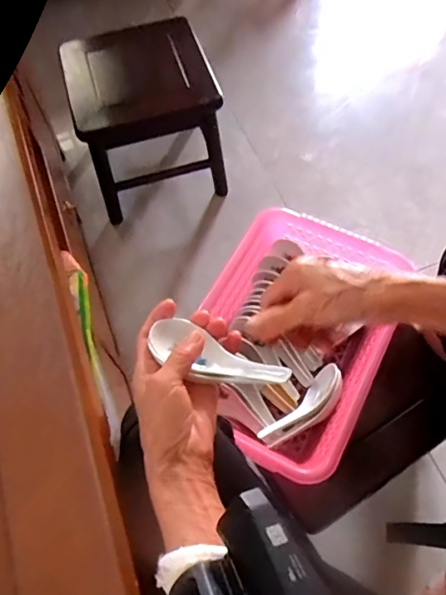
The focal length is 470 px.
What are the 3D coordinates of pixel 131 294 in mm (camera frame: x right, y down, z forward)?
(-198, -6, 1014)

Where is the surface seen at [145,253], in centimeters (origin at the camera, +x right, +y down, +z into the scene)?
(-17.5, -9.8, 105.4)

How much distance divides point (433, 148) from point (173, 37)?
2.160 feet

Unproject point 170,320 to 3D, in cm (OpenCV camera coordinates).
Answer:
(-4.6, 2.0, 41.1)

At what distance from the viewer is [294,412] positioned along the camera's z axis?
0.576 m

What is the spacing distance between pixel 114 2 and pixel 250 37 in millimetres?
447

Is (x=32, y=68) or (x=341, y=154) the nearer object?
(x=341, y=154)

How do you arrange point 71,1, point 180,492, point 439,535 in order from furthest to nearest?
point 71,1 → point 439,535 → point 180,492

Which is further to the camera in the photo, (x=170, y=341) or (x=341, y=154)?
(x=341, y=154)

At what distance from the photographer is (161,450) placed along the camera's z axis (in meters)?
0.342

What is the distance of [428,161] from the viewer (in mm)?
1117

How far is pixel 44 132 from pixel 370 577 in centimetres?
102.8

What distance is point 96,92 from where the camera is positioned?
0.876m

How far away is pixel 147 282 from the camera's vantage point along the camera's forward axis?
1.025 m

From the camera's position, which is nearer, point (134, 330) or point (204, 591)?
point (204, 591)

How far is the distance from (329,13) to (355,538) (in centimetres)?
151.4

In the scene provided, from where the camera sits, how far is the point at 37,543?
32.9 centimetres

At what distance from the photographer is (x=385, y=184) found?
1096 mm

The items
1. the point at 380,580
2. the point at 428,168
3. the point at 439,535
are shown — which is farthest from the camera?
the point at 428,168

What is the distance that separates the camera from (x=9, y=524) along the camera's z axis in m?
0.337

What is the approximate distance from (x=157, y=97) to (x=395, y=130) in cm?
61.6

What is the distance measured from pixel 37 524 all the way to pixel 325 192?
0.919 metres

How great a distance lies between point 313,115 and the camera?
118.0 cm
